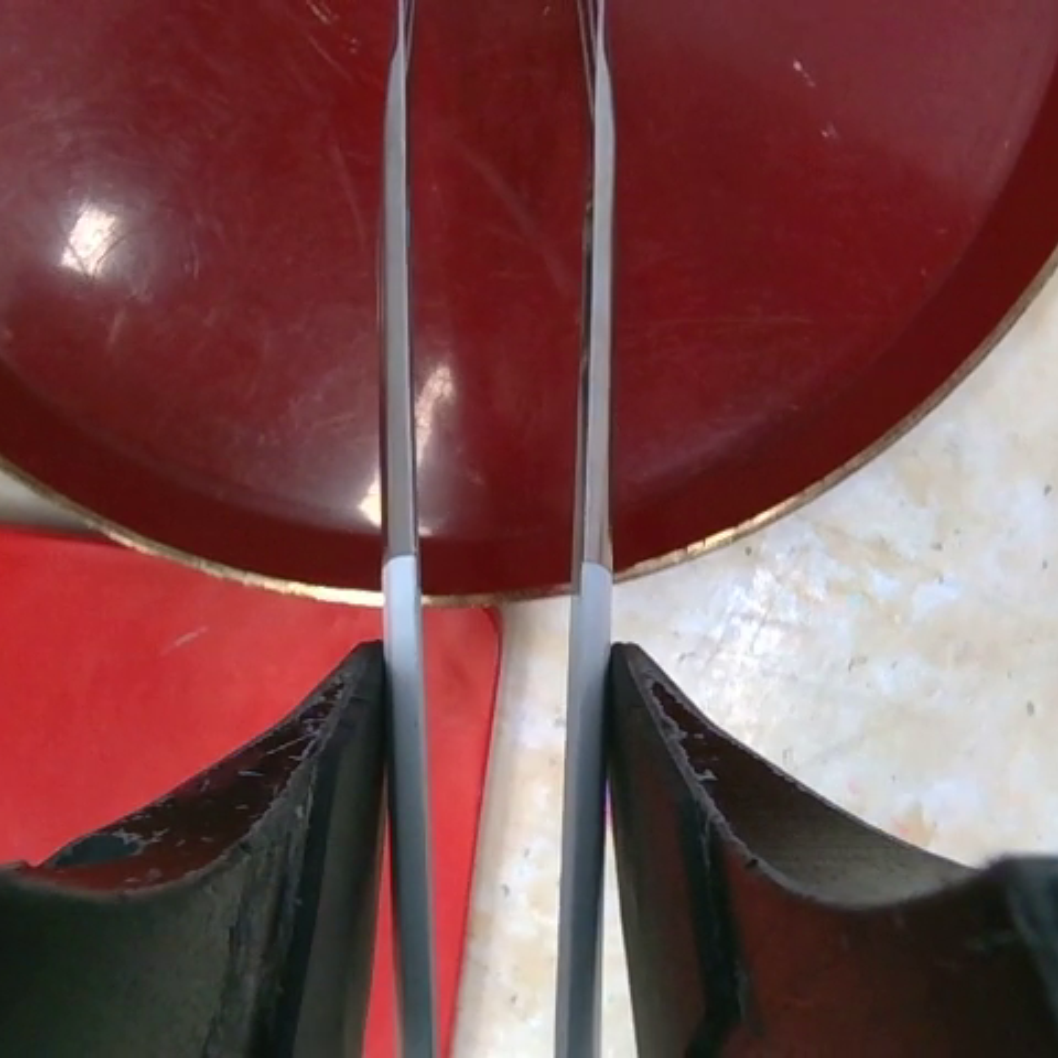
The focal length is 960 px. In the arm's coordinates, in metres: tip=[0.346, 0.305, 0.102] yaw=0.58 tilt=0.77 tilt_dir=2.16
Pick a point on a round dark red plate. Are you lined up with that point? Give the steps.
Round dark red plate: pixel (65, 181)
Where the gripper would land if lowered vertically: (512, 606)
Offset right in the picture ≈ -0.100 m
Offset up in the picture ≈ 0.093 m
Picture right, in the arm's axes = (cos(yaw), sin(yaw)) = (cos(0.58), sin(0.58)) = (0.836, 0.548)
Picture up, in the arm's axes = (-sin(yaw), cos(yaw)) = (-0.548, 0.836)
Move = offset right * picture right + offset up * picture up = -0.100 * (0.836, 0.548) + 0.093 * (-0.548, 0.836) = (-0.135, 0.023) m
New position = tip + move = (0.346, 0.305) + (-0.135, 0.023) = (0.211, 0.328) m
Length of the move = sqrt((-0.135)^2 + 0.023^2) = 0.137 m
Lined up (within 0.02 m)? 0.137 >= 0.02, so no
